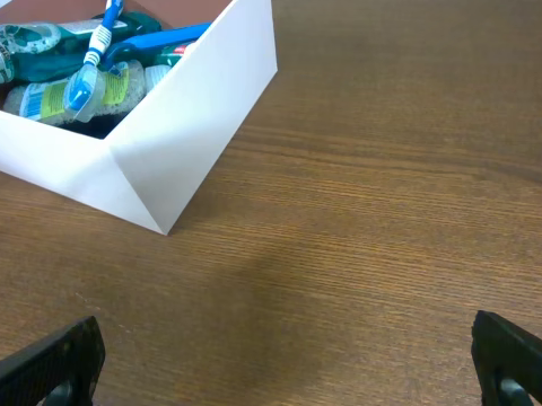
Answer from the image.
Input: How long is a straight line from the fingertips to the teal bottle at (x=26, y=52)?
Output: 279 mm
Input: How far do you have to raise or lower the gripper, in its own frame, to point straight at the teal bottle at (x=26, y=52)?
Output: up: 61 mm
